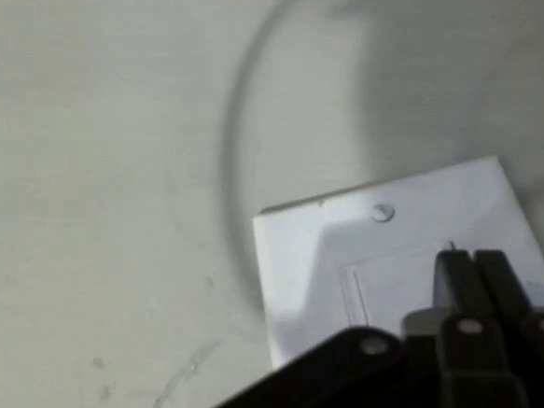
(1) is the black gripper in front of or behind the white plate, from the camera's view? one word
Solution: front
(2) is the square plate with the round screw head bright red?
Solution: no, it's white
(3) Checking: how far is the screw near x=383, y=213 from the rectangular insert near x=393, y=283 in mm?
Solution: My estimate is 26 millimeters.
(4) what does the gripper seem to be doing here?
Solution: reaching for a light switch
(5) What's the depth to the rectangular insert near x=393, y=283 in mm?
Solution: Maybe 217 millimeters.
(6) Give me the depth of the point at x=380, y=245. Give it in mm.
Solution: Depth: 225 millimeters.
